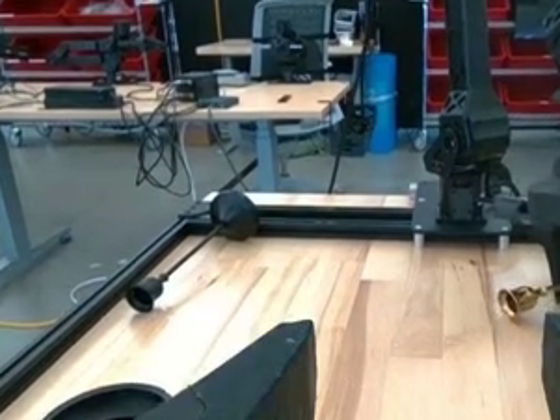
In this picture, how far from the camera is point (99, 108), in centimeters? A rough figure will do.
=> Looks like 229cm.
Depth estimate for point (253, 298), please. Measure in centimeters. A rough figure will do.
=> Depth: 65cm.
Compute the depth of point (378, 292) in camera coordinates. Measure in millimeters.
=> Looks like 636mm.
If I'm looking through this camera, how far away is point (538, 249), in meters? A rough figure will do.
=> Around 0.71m.
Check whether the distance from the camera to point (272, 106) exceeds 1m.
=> yes
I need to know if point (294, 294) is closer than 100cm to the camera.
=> yes
